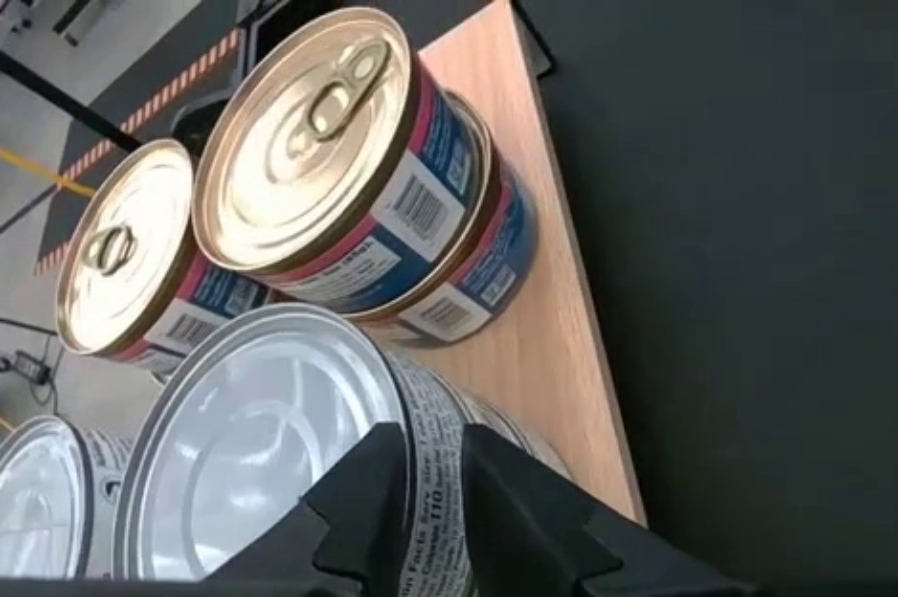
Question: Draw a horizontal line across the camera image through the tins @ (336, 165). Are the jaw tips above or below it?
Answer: The jaw tips appear below the tins @ (336, 165) in the camera image.

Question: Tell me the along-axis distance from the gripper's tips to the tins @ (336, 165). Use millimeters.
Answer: 73 millimeters or so.

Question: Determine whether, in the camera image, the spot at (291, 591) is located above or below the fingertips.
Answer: In the camera image, the spot at (291, 591) is below the fingertips.

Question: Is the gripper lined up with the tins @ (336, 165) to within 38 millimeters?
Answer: no

